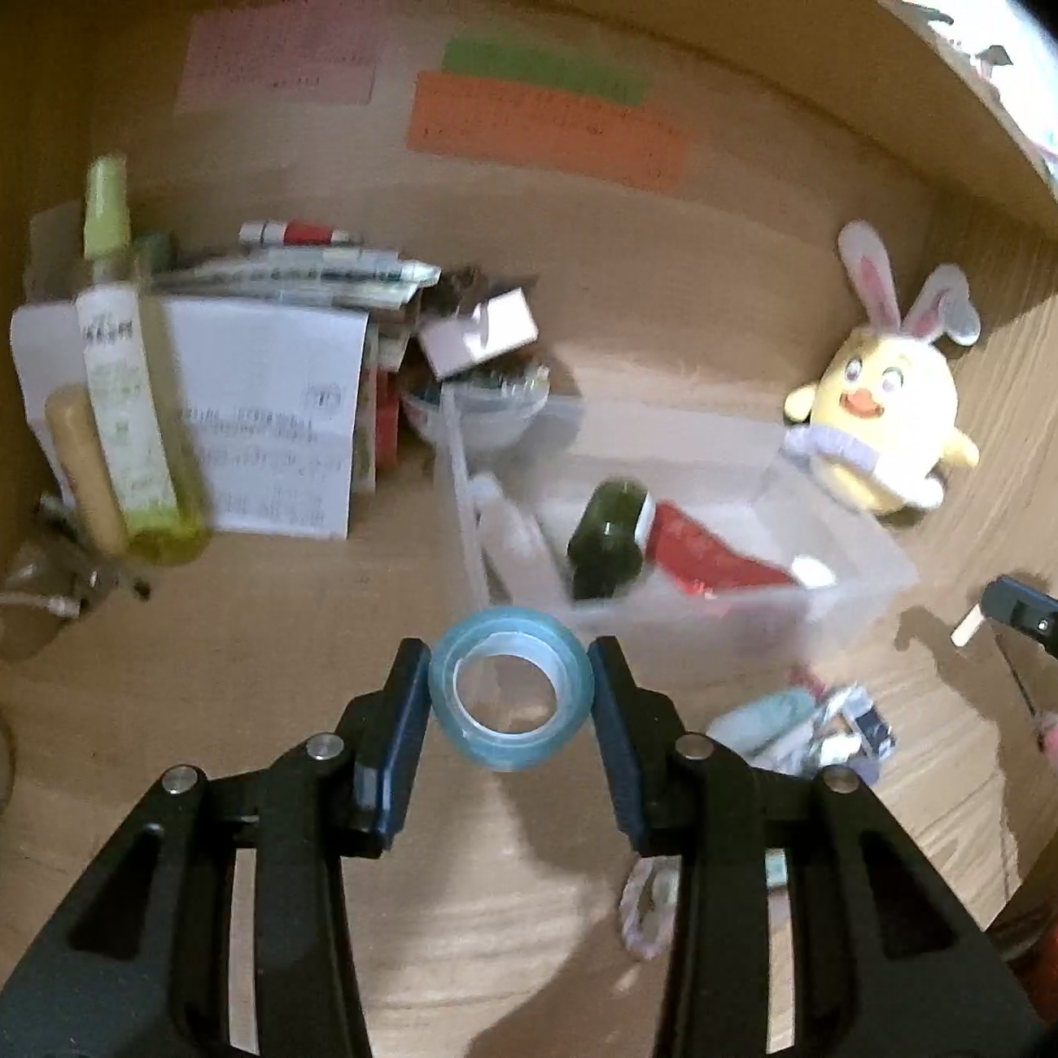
If the gripper traveled in a straight line from the camera to each object, which trip would be shorter, the blue tape roll or the yellow bunny-eared plush? the blue tape roll
Assuming the yellow-green bottle near (128, 358) and the yellow bunny-eared plush were identical in real size, which would cover more pixels, the yellow bunny-eared plush or the yellow-green bottle near (128, 358)? the yellow-green bottle
If the arm was aimed at the yellow bunny-eared plush but stopped at the yellow-green bottle near (128, 358), on which side of its target did it miss, right or left? left
To move the view from the blue tape roll over to the yellow-green bottle near (128, 358), should the frame pan right or left? left
Is the yellow bunny-eared plush lost if only the left half of the frame is kept? yes
